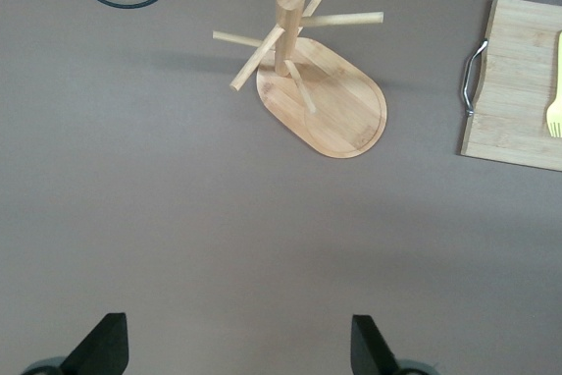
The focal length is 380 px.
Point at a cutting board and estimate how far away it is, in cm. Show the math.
Location: (507, 130)
Opposite edges: (517, 163), (541, 4)
Apparent size = sqrt((541 - 517)^2 + (163 - 4)^2) = 161 px
Physical size: about 23.8 cm
Depth = focal length * physical size / apparent size = 380 * 23.8 / 161 = 56.2 cm
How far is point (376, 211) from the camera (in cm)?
61.7
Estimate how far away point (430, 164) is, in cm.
60.8
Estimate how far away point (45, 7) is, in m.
0.593
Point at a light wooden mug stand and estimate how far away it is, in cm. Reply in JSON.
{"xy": [326, 100], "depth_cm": 59.3}
